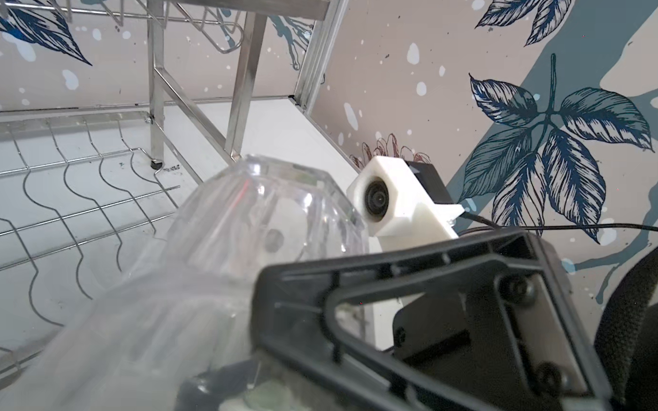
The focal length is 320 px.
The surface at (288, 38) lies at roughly 74.4 centimeters from the camera.
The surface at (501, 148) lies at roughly 54.9 centimeters from the camera.
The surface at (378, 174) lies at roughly 15.7 centimeters from the camera.
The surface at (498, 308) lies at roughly 8.2 centimeters from the camera.
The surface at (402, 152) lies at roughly 70.4 centimeters from the camera.
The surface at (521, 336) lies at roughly 7.8 centimeters from the camera.
